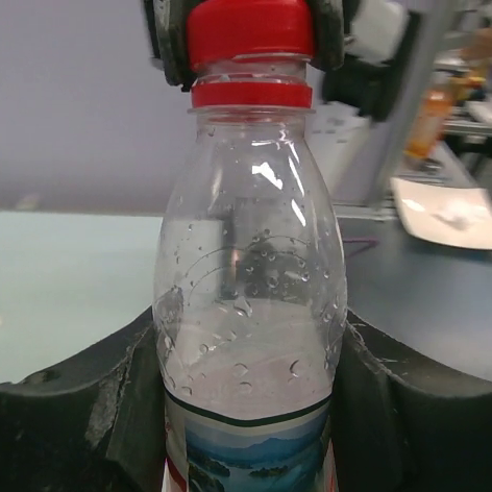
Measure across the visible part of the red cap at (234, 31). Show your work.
Actual size: about 3.1 cm
Edge pixels: (186, 37), (311, 22)
Apparent size = sqrt((311 - 186)^2 + (37 - 22)^2) = 126 px
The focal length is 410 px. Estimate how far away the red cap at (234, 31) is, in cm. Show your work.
Depth = focal length * actual size / apparent size = 410 * 3.1 / 126 = 10.1 cm
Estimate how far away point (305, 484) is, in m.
0.106
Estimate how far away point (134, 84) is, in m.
0.693
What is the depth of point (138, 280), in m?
0.663
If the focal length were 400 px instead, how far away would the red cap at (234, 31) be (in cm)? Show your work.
Depth = focal length * actual size / apparent size = 400 * 3.1 / 126 = 9.8 cm
